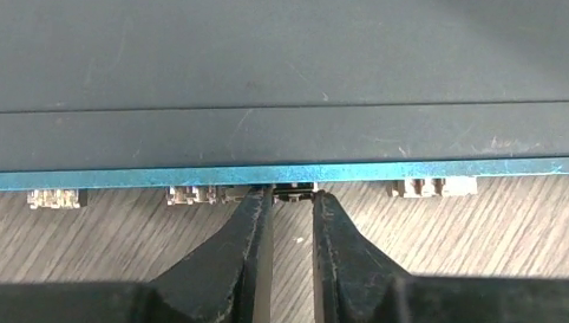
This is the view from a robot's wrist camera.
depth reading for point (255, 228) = 11 cm
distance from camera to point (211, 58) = 14 cm
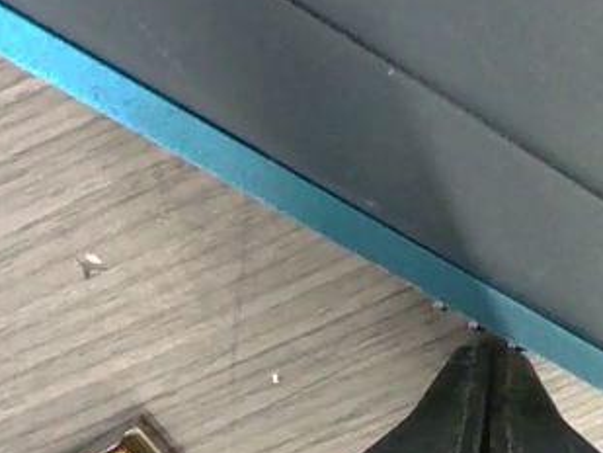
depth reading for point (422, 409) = 11 cm
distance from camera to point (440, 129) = 9 cm
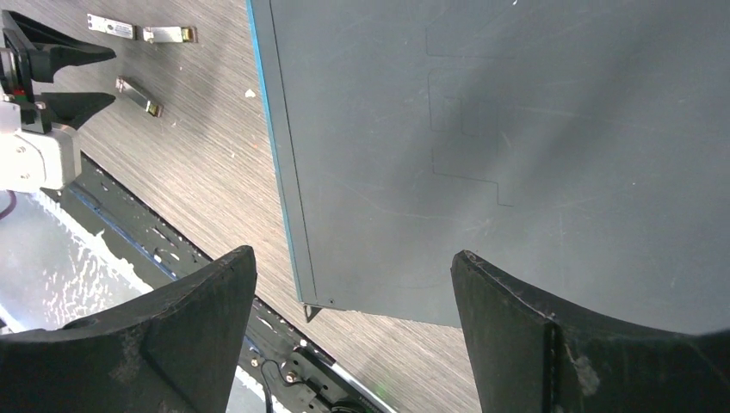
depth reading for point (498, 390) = 10 cm
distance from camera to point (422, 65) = 22 cm
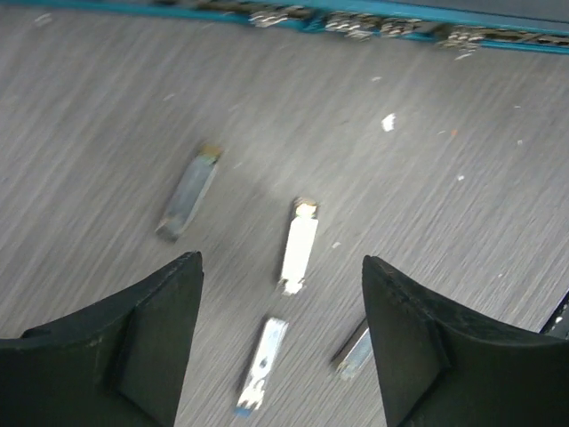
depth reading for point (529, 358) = 5 cm
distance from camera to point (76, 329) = 7 cm
